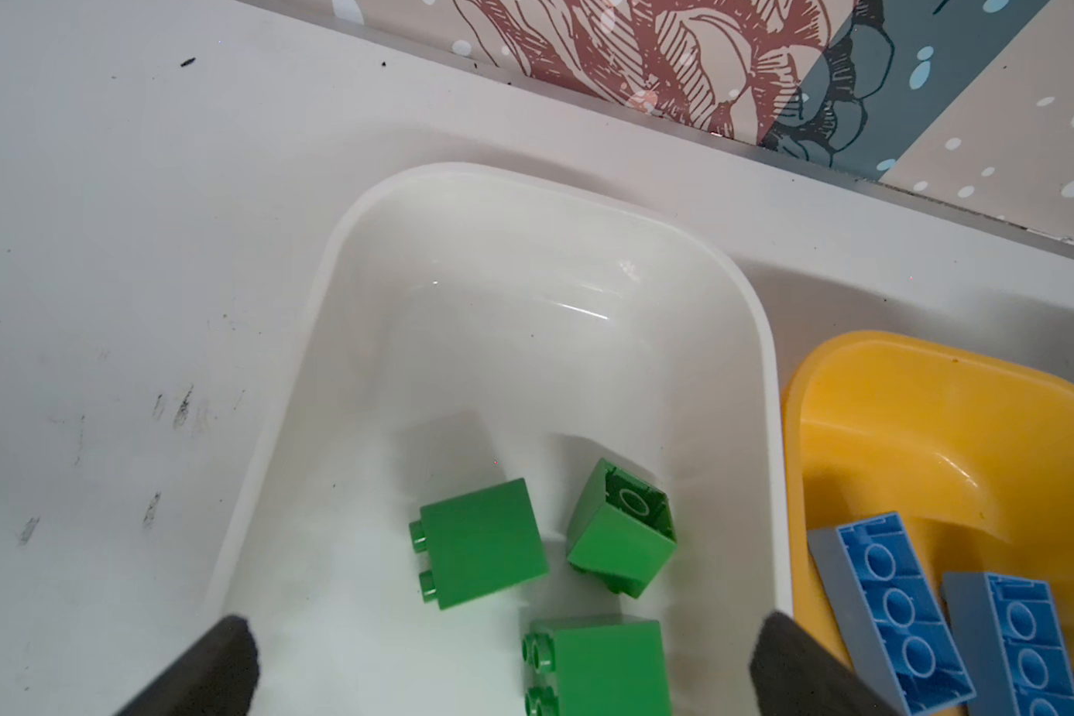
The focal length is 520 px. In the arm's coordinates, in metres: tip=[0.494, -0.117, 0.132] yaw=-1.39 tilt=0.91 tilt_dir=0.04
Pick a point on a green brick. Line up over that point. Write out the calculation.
Green brick: pixel (475, 532)
Spot straight below the gripper: (441, 618)
Offset right in the image ≈ 0.008 m
Offset up in the image ≈ 0.026 m
Image right, in the arm's axes = (cos(yaw), sin(yaw)) = (cos(-1.39), sin(-1.39)) = (0.180, -0.984)
Image up, in the arm's axes = (-sin(yaw), cos(yaw)) = (0.984, 0.180)
Move = offset right × image right + offset up × image up = 0.008 × (0.180, -0.984) + 0.026 × (0.984, 0.180) = (0.027, -0.003) m
Goal = tip + move = (0.494, -0.117) + (0.027, -0.003) = (0.521, -0.120) m
Length of the move = √(0.027² + (-0.003)²) = 0.027 m
Lined up before moving (within 0.02 m)? 0.027 ≥ 0.02, so no
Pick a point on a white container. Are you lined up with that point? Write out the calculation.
White container: pixel (532, 333)
Spot straight below the gripper: (441, 618)
Offset right in the image ≈ 0.038 m
Offset up in the image ≈ 0.111 m
Image right, in the arm's axes = (cos(yaw), sin(yaw)) = (cos(-1.39), sin(-1.39)) = (0.180, -0.984)
Image up, in the arm's axes = (-sin(yaw), cos(yaw)) = (0.984, 0.180)
Move = offset right × image right + offset up × image up = 0.038 × (0.180, -0.984) + 0.111 × (0.984, 0.180) = (0.116, -0.017) m
Goal = tip + move = (0.494, -0.117) + (0.116, -0.017) = (0.610, -0.134) m
Length of the move = √(0.116² + (-0.017)²) = 0.117 m
Lined up (within 0.02 m)? 0.117 ≥ 0.02, so no
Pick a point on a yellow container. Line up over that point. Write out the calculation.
Yellow container: pixel (1023, 484)
Spot straight below the gripper: (441, 618)
Offset right in the image ≈ 0.259 m
Offset up in the image ≈ 0.048 m
Image right, in the arm's axes = (cos(yaw), sin(yaw)) = (cos(-1.39), sin(-1.39)) = (0.180, -0.984)
Image up, in the arm's axes = (-sin(yaw), cos(yaw)) = (0.984, 0.180)
Move = offset right × image right + offset up × image up = 0.259 × (0.180, -0.984) + 0.048 × (0.984, 0.180) = (0.094, -0.246) m
Goal = tip + move = (0.494, -0.117) + (0.094, -0.246) = (0.588, -0.363) m
Length of the move = √(0.094² + (-0.246)²) = 0.263 m
Lined up before moving (within 0.02 m)? 0.263 ≥ 0.02, so no
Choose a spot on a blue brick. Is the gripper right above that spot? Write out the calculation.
Blue brick: pixel (893, 629)
Spot straight below the gripper: (441, 618)
Offset right in the image ≈ 0.175 m
Offset up in the image ≈ -0.006 m
Image right, in the arm's axes = (cos(yaw), sin(yaw)) = (cos(-1.39), sin(-1.39)) = (0.180, -0.984)
Image up, in the arm's axes = (-sin(yaw), cos(yaw)) = (0.984, 0.180)
Move = offset right × image right + offset up × image up = 0.175 × (0.180, -0.984) + (-0.006) × (0.984, 0.180) = (0.026, -0.173) m
Goal = tip + move = (0.494, -0.117) + (0.026, -0.173) = (0.520, -0.290) m
Length of the move = √(0.026² + (-0.173)²) = 0.175 m
Lined up (within 0.02 m)? 0.175 ≥ 0.02, so no
